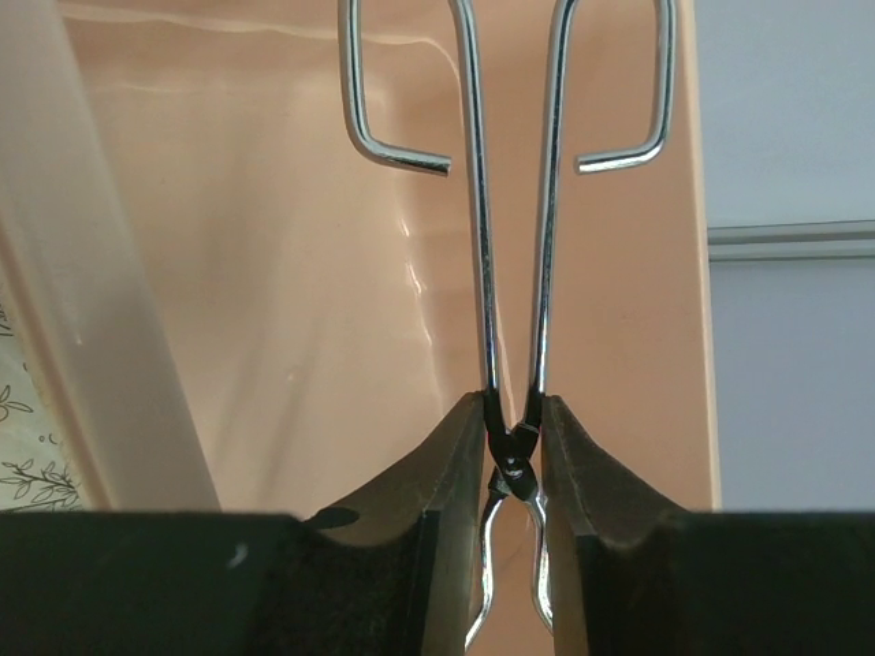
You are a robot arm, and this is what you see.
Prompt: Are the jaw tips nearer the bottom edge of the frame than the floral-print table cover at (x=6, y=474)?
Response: no

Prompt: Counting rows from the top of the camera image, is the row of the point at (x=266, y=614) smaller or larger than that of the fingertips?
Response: larger

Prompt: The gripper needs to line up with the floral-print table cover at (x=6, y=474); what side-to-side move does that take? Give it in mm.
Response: left by 151

